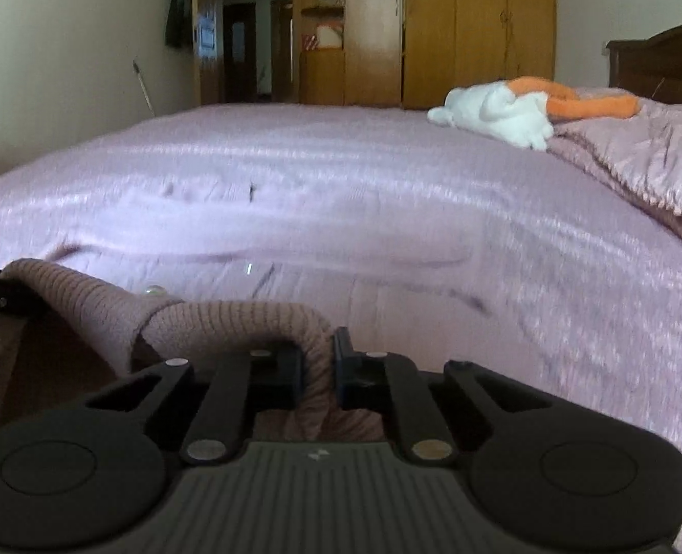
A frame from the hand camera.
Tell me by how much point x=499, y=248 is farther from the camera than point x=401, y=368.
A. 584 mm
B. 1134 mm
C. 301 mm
C
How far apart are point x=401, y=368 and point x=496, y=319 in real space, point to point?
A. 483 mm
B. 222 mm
B
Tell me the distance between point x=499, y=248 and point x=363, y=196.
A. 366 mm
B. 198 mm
B
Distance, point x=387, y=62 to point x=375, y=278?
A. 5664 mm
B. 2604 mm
B
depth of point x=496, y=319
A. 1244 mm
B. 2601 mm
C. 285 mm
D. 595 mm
C
